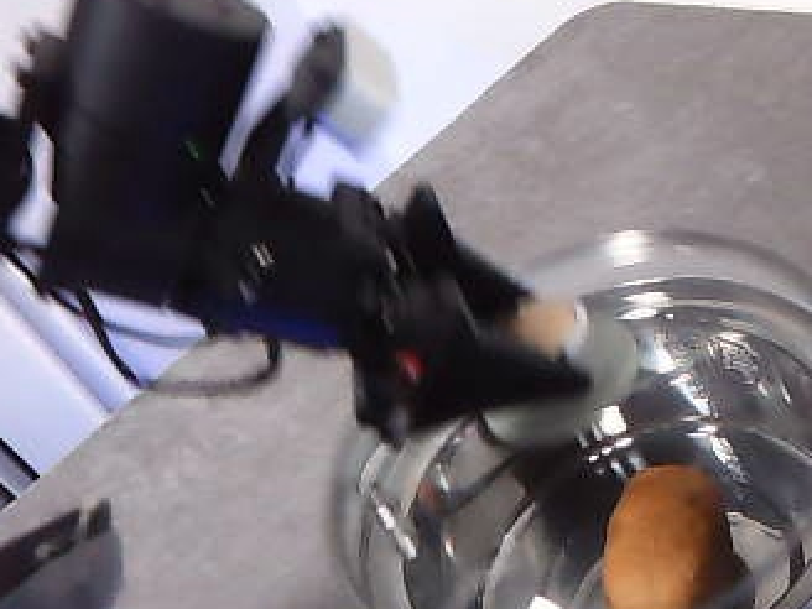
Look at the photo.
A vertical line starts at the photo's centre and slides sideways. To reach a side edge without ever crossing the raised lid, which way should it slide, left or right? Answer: Left
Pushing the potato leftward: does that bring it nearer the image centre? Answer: Yes
